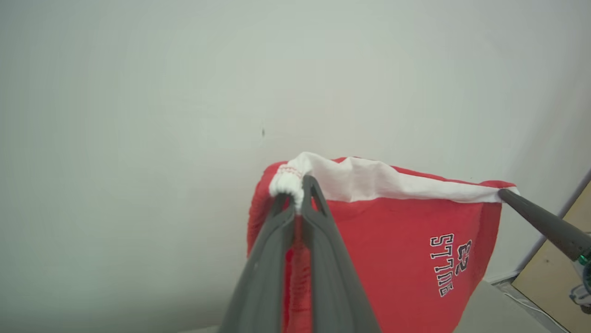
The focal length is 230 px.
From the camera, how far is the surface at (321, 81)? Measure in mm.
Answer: About 320 millimeters.
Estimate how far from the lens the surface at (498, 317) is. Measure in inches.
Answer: 16.1 inches, roughly.
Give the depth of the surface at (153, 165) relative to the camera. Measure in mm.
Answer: Roughly 286 millimeters.
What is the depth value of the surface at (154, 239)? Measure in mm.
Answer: Somewhere near 325 millimeters.
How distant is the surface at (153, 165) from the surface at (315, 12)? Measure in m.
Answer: My estimate is 0.285 meters.
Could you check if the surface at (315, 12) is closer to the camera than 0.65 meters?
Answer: yes
